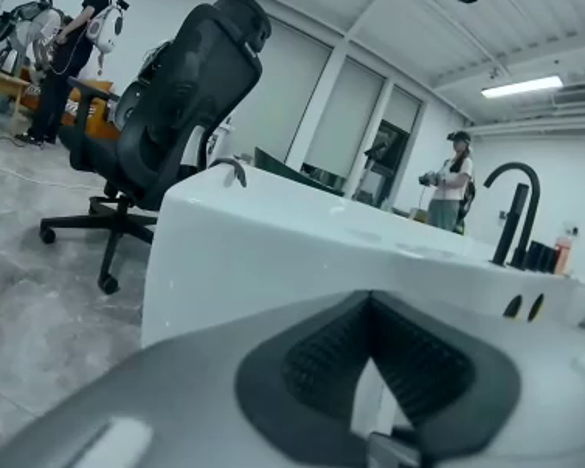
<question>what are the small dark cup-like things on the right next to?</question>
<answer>a curved black tap</answer>
<question>Give the 3D distance separating the bathtub seen at column 249, row 242 and the spot at column 425, row 61. Measure in cm.</question>
<answer>398</answer>
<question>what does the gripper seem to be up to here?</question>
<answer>it seems to be working around a glossy white tub-like fixture, but the exact task isn't clear.</answer>
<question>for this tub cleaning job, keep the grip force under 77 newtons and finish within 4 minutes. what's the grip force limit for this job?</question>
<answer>the grip force has to stay under 77 newtons.</answer>
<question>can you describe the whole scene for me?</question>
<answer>it's a bright indoor room with white walls, a grey floor and a ceiling light. a big glossy white fixture sits in front of the gripper, with a black mesh chair off to the left. a couple of people are standing in the background.</answer>
<question>Depth to the bathtub seen at column 249, row 242, please. Measure in cm.</question>
<answer>23</answer>
